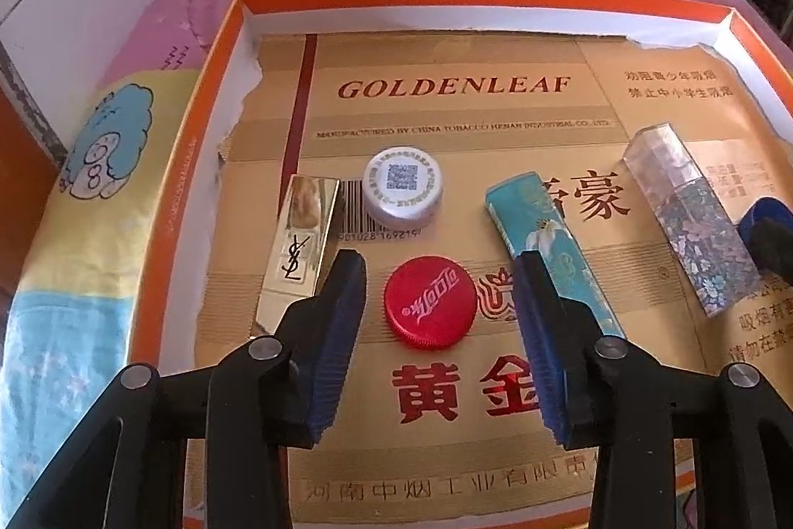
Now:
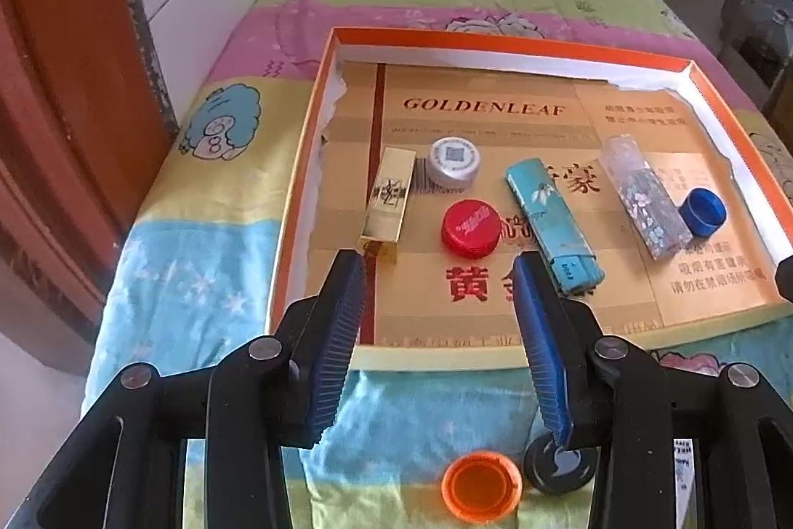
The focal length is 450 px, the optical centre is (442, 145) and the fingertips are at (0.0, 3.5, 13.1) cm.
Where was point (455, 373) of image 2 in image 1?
out of view
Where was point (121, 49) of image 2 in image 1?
out of view
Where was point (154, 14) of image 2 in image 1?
[5, 16]
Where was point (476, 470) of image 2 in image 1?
out of view
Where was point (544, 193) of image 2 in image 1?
[545, 234]
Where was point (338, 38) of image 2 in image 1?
[247, 7]
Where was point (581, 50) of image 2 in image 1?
out of view
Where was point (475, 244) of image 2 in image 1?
[436, 332]
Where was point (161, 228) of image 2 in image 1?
[35, 304]
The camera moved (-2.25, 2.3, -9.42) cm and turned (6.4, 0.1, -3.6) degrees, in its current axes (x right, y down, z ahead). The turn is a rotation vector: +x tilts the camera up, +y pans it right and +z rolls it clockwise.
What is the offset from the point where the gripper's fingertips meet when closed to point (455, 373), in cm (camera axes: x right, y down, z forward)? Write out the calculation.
Match in image 1: out of view, so can't triangulate
Depth ≈ 17.4 cm
Right of the camera ≈ 0.6 cm
Down from the camera ≈ 9.7 cm
From the fingertips = (right, down, depth) − fingertips = (0.6, 9.7, 17.4) − (0.0, 3.5, 13.1) = (0.6, 6.2, 4.3) cm
If I closed now, would that point be between the fingertips? no
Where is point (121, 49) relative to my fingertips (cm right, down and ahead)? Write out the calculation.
Match in image 1: out of view, so can't triangulate
Depth ≈ 19.7 cm
Right of the camera ≈ -17.6 cm
Down from the camera ≈ -5.3 cm
From the fingertips = (right, down, depth) − fingertips = (-17.6, -5.3, 19.7) − (0.0, 3.5, 13.1) = (-17.6, -8.8, 6.6) cm
If I closed now, would that point be between the fingertips? no
